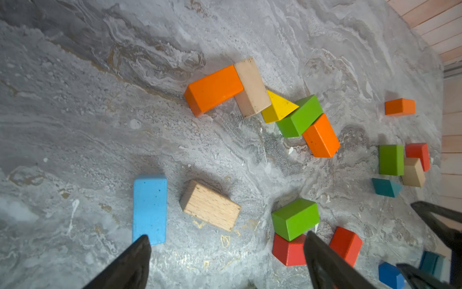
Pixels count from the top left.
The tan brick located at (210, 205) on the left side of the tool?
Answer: yes
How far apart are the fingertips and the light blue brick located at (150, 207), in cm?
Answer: 8.6 cm
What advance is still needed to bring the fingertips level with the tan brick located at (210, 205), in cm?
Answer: 6.3 cm
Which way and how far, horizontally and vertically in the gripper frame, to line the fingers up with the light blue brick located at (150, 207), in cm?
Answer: 7.0 cm to the left, then 2.4 cm down
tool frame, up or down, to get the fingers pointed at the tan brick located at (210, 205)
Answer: down
